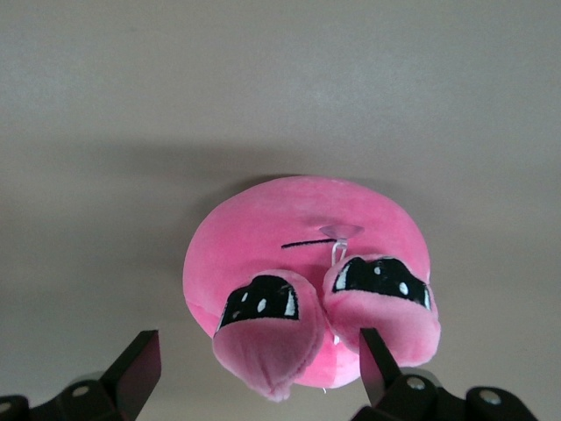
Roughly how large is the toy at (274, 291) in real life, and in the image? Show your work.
Real size ≈ 17.6 cm
Opposite edges: (192, 314), (426, 250)
Apparent size = √((426 - 192)² + (314 - 250)²) = 243 px
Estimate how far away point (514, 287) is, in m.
0.340
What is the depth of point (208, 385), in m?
0.373
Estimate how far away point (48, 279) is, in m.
0.343
